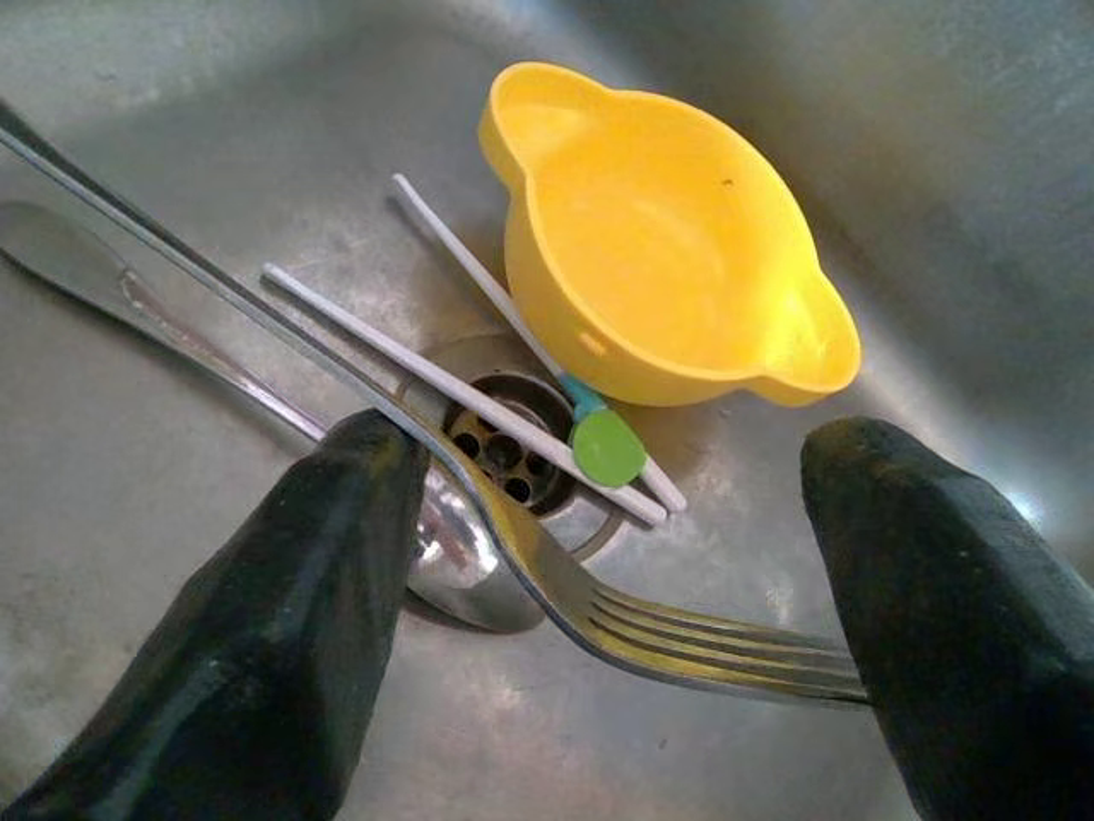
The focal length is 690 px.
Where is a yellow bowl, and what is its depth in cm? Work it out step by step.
Position in the image: (658, 240)
Opposite edges: (571, 70), (722, 394)
Size in pixels = √((722 − 571)² + (394 − 70)²) = 357 px
Real size ≈ 11.7 cm
Depth = focal length × real size ÷ size in pixels = 690 × 11.7 ÷ 357 = 22.6 cm
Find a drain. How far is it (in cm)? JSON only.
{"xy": [501, 442], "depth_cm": 23.9}
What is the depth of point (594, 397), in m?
0.245
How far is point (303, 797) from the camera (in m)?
0.063
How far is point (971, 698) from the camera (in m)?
0.064
